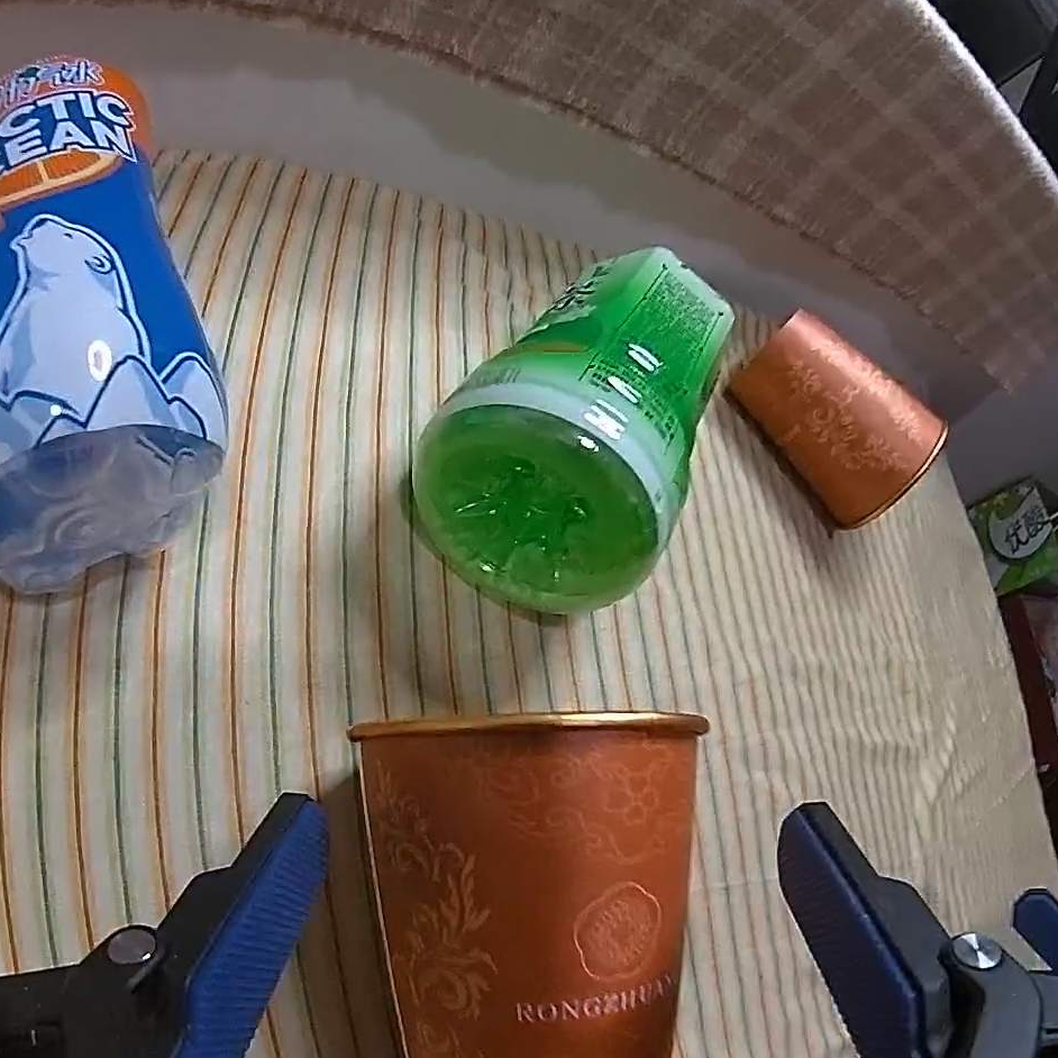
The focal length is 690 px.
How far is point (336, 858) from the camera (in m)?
0.148
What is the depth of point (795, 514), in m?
0.296
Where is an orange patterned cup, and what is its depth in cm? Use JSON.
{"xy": [528, 846], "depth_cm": 10.5}
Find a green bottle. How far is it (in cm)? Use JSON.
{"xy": [553, 465], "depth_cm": 15.0}
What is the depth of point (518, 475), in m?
0.156
